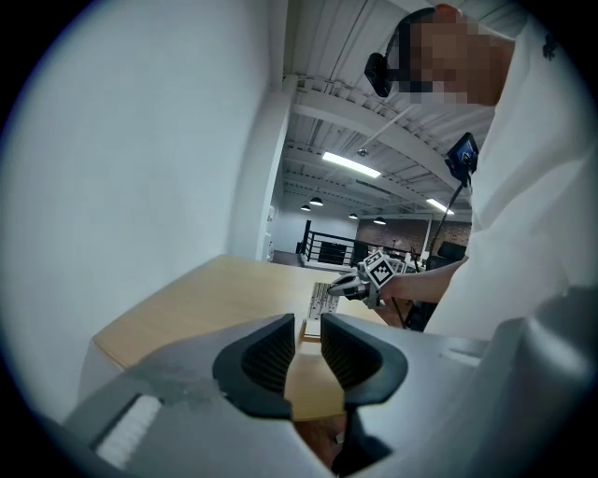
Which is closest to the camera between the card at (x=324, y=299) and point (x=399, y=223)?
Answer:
The card at (x=324, y=299) is closest.
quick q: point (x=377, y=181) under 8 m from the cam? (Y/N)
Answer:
Y
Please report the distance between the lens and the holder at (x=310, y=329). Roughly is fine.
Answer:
0.4 m from the camera.
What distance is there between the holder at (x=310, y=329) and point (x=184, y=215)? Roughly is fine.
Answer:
About 0.7 m apart.
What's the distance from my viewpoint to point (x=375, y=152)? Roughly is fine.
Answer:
2.5 m.
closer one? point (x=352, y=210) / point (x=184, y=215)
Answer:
Closer: point (x=184, y=215)
